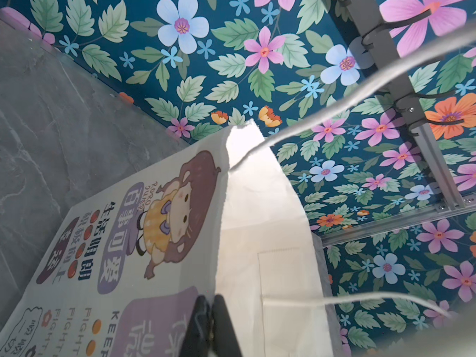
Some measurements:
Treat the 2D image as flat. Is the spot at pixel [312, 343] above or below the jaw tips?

below

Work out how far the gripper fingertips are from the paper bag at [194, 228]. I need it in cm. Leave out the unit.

4.2

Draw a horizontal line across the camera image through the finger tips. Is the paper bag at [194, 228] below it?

no

